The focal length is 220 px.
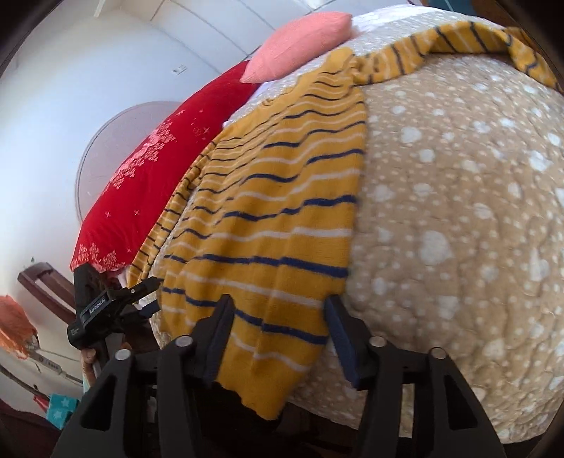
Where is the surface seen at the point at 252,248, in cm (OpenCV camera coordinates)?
(-1.9, 0.4, 16.1)

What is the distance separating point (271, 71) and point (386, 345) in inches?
29.07

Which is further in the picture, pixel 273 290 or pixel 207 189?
pixel 207 189

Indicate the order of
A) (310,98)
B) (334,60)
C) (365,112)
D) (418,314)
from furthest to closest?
(334,60)
(310,98)
(365,112)
(418,314)

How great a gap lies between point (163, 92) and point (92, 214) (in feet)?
5.49

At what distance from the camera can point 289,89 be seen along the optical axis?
1.238 ft

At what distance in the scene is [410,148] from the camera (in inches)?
4.66

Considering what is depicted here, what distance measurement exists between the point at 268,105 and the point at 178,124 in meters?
0.37

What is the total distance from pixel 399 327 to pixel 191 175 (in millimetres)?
491

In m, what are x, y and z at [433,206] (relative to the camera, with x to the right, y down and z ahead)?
(0.083, -0.019, 0.093)

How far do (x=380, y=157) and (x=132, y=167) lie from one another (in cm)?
69.2

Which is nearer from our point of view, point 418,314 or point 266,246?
point 418,314

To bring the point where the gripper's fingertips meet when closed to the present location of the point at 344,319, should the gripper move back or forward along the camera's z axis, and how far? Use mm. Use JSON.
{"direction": "back", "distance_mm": 39}

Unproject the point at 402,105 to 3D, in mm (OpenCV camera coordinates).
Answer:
(111, -122, 141)

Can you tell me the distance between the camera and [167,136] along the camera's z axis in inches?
22.75

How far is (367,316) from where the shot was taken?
0.328 feet

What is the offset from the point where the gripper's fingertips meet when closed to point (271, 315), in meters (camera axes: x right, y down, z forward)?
(-0.005, 0.007, -0.005)

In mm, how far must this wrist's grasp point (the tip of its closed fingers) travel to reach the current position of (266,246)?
41

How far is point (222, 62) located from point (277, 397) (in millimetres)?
2777

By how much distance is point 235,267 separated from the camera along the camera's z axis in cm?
16.6

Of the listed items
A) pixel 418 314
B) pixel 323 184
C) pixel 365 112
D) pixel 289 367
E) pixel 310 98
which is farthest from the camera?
pixel 310 98

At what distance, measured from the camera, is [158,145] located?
1.854 feet

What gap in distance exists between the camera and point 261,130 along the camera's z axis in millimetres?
342

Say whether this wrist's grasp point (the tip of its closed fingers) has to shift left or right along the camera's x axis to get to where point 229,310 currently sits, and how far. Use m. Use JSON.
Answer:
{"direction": "left", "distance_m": 0.025}

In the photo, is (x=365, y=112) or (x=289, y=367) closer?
(x=289, y=367)

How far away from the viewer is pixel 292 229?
142 mm

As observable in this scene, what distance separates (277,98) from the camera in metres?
0.40
